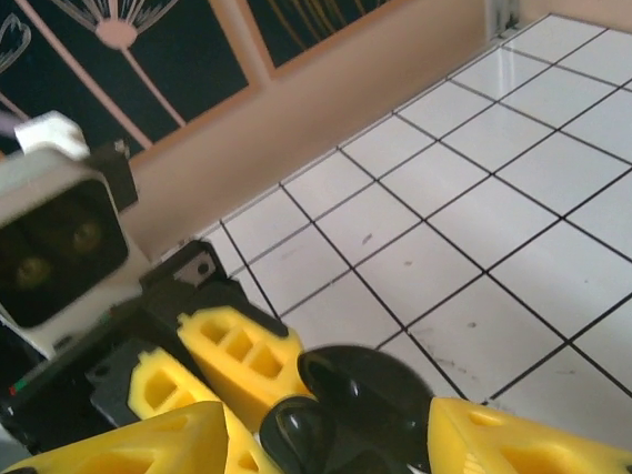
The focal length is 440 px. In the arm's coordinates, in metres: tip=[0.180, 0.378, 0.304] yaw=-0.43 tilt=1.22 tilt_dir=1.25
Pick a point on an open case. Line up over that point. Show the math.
Open case: at (345, 461)
Where the gripper would land: (356, 459)
Error right in the picture ≈ -0.003 m
Error up in the picture ≈ 0.000 m
Picture right, in the arm's axes = (cos(yaw), sin(yaw)) = (cos(-0.43), sin(-0.43)) = (0.909, -0.417)
Picture up, in the arm's axes = (-sin(yaw), cos(yaw)) = (0.417, 0.909)
Move = error right × picture right + error up × picture up = -0.003 × (0.909, -0.417) + 0.000 × (0.417, 0.909) = (-0.003, 0.001) m
New position = tip + move = (0.180, 0.378) + (-0.003, 0.001) = (0.177, 0.379) m
Distance to move = √((-0.003)² + 0.001²) = 0.003 m
Lined up already (within 0.02 m)? 0.003 < 0.02, so yes
